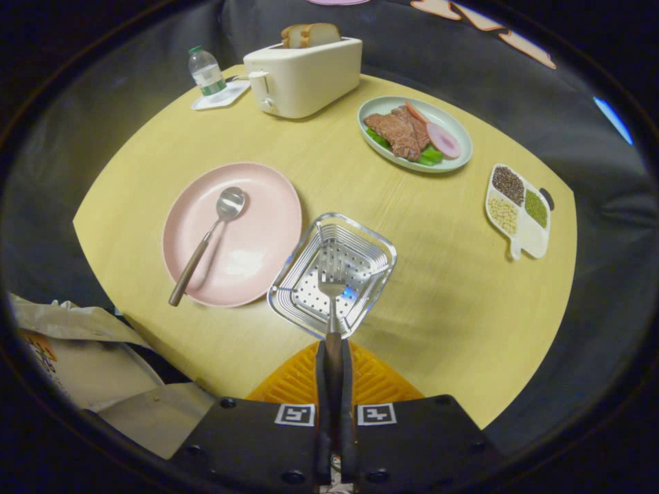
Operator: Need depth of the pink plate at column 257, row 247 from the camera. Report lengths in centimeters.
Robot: 28.8 centimeters
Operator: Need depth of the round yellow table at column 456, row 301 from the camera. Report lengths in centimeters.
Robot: 27.3 centimeters
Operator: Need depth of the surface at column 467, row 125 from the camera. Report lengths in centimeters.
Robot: 34.1 centimeters
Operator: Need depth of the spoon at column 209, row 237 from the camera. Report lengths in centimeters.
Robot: 28.5 centimeters
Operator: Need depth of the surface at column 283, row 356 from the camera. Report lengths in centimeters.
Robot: 25.9 centimeters
